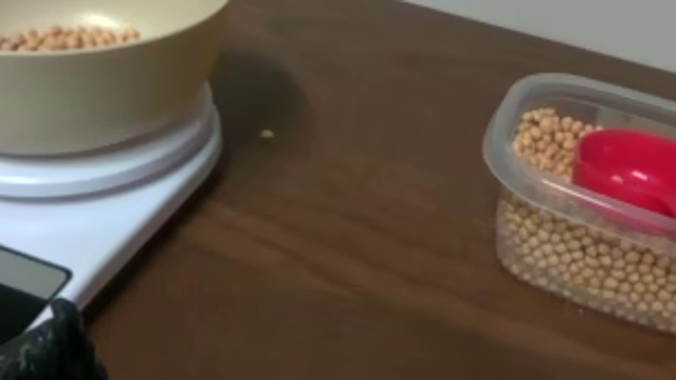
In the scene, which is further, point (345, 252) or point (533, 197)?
point (345, 252)

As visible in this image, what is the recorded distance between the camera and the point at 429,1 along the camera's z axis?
2.019ft

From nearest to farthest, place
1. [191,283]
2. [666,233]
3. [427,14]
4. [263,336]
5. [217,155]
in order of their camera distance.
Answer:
[666,233] < [263,336] < [191,283] < [217,155] < [427,14]

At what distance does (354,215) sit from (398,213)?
0.080ft

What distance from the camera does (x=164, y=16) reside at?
1.326ft

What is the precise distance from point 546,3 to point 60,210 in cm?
42.0

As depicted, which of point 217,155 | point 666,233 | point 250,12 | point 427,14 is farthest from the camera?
point 427,14

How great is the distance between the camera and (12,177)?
32.7 centimetres

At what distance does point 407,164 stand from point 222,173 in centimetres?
10.6

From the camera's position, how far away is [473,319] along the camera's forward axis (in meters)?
0.334

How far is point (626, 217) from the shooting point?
0.945 ft

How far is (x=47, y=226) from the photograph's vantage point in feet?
1.066

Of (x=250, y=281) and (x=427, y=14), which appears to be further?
(x=427, y=14)

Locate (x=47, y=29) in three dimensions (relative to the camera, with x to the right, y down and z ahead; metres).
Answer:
(-0.157, -0.089, 0.409)

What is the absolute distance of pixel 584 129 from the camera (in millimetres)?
372

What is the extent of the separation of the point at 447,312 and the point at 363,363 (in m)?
0.050

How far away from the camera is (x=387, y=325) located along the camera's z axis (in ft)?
1.074

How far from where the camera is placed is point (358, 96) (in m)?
0.482

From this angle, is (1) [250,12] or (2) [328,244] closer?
(2) [328,244]

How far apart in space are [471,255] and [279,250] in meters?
0.096

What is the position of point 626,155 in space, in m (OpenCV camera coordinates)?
(0.143, -0.016, 0.341)

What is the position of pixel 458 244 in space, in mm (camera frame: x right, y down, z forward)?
(64, 28, 374)

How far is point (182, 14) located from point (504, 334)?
0.236 m
